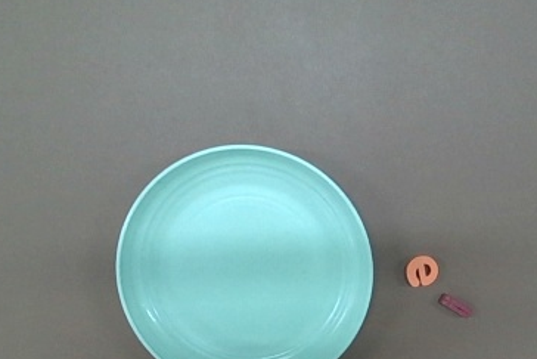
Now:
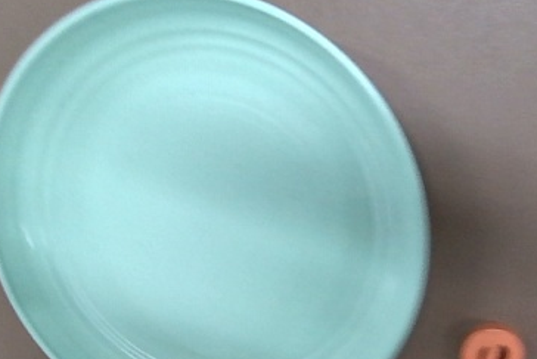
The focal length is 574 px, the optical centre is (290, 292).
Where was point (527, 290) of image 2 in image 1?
[424, 230]
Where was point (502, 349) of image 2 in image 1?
[426, 266]
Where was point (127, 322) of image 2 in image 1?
[221, 344]
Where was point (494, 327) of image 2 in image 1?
[417, 256]
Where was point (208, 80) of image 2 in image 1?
[223, 192]
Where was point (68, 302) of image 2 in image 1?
[184, 345]
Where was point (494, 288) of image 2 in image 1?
[408, 237]
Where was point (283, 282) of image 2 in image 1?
[300, 281]
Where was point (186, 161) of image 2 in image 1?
[225, 238]
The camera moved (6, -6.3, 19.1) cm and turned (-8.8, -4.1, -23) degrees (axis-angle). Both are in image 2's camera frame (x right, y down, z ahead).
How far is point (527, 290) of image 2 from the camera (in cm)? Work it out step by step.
In image 1: (424, 230)
Lens distortion: small
Corrected for the turn = (424, 230) rotated by (8.8, 4.1, 23) degrees = (503, 208)
Parallax in y = 208 - 290 = -82 px
Pixels from centre = 208 - 292 = -84 px
Depth = (focal length × move down - pixels from centre × move ahead) / parallax = (574 × (-6.3) - (-84) × 19.1) / (-82) = (-3616.2 - (-1604.4)) / (-82) = -2011.8 / (-82) = 24.5 cm
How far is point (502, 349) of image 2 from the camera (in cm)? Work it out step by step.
In image 1: (426, 266)
Lens distortion: small
Corrected for the turn = (426, 266) rotated by (8.8, 4.1, 23) degrees = (488, 243)
Parallax in y = 243 - 349 = -106 px
Pixels from centre = 243 - 292 = -49 px
Depth = (focal length × move down - pixels from centre × move ahead) / parallax = (574 × (-6.3) - (-49) × 19.1) / (-106) = (-3616.2 - (-935.9)) / (-106) = -2680.3 / (-106) = 25.3 cm
